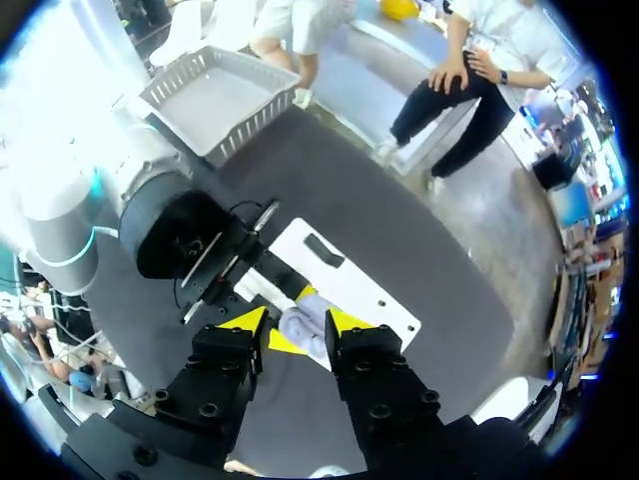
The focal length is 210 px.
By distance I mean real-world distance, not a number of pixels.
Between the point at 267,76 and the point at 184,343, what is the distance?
55.0 centimetres

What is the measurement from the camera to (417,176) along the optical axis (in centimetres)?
116.9

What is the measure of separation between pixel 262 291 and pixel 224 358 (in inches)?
9.86

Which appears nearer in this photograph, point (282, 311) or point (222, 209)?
point (222, 209)

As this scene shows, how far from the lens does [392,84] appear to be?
130.5cm

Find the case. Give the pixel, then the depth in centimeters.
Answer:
[303, 328], 14.1 centimeters

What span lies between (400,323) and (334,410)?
7.94 inches

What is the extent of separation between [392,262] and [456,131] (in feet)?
5.520

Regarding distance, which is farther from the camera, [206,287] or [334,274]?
[334,274]

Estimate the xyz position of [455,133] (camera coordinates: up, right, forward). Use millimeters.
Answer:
(818, 1210, 1257)

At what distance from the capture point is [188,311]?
0.520 ft

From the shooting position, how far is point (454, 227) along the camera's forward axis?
1.124 metres

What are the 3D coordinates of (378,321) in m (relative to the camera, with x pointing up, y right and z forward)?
(-0.144, 0.119, 0.314)

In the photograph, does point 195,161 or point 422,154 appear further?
point 422,154

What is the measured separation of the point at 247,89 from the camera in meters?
0.391

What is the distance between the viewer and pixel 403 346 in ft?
1.005

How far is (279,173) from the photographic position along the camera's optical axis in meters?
0.354

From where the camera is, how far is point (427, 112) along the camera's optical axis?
2.025ft
